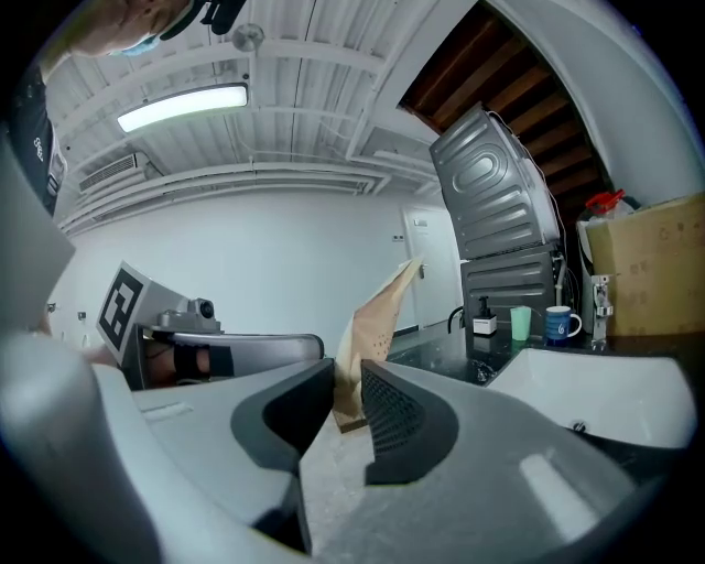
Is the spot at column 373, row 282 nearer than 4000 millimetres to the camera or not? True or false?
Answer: true
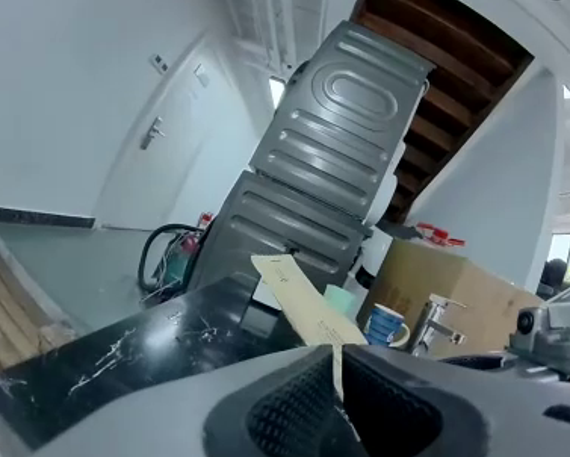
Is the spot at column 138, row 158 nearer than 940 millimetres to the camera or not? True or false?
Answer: false
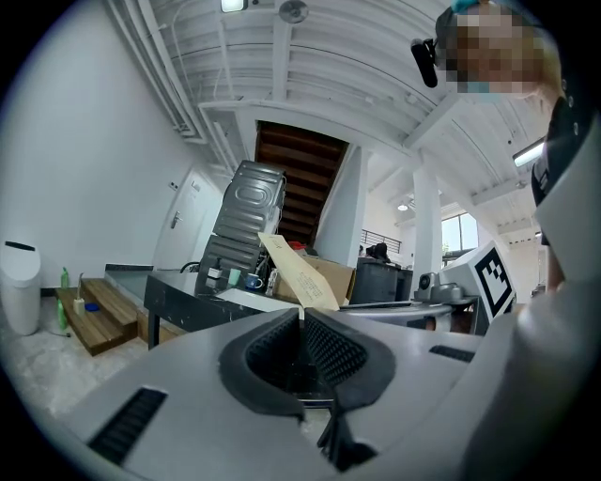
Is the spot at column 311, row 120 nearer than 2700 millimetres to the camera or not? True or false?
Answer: true
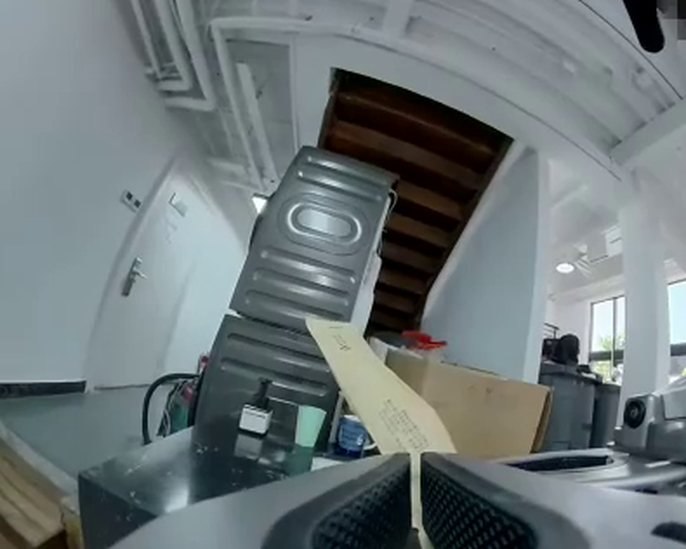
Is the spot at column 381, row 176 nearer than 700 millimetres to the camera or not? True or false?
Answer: false
